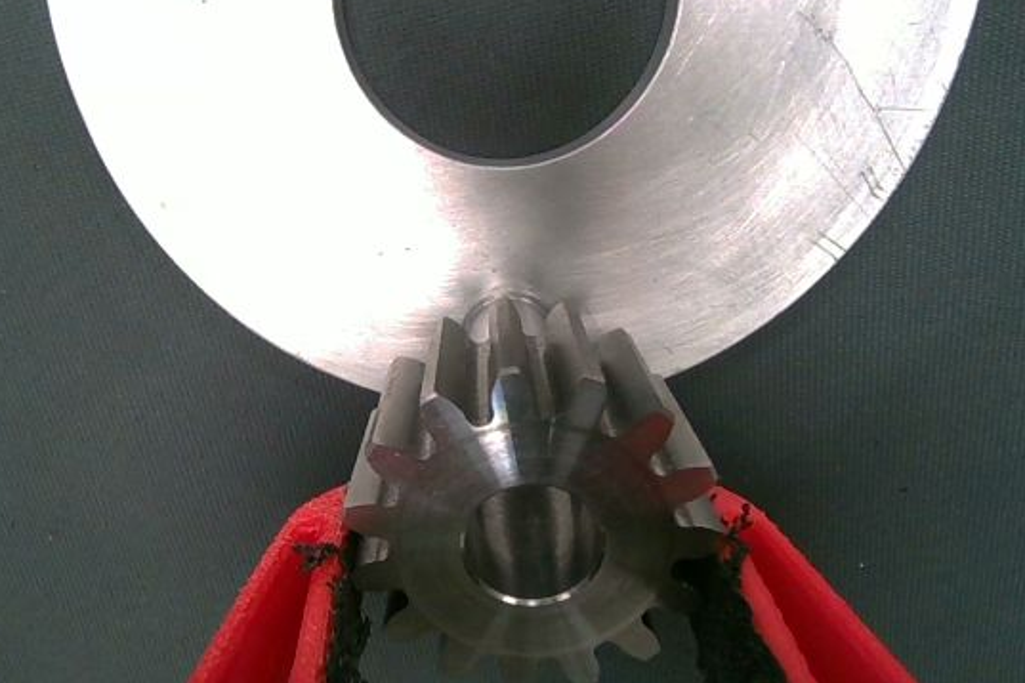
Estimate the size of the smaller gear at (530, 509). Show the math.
Actual size ≈ 4.5 cm
Edges: (458, 670), (609, 334)
Apparent size = sqrt((609 - 458)^2 + (670 - 334)^2) = 368 px
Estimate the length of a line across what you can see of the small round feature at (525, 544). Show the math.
Actual size ≈ 1.5 cm
Edges: (464, 544), (604, 544)
Apparent size = 604 - 464 = 140 px
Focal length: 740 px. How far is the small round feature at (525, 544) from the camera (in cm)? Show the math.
Distance = focal length * actual size / apparent size = 740 * 1.5 / 140 = 7.9 cm
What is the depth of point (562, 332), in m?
0.091
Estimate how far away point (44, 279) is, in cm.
13.2
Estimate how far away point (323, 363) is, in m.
0.128
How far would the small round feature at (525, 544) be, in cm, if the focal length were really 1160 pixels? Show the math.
Distance = focal length * actual size / apparent size = 1160 * 1.5 / 140 = 12.4 cm
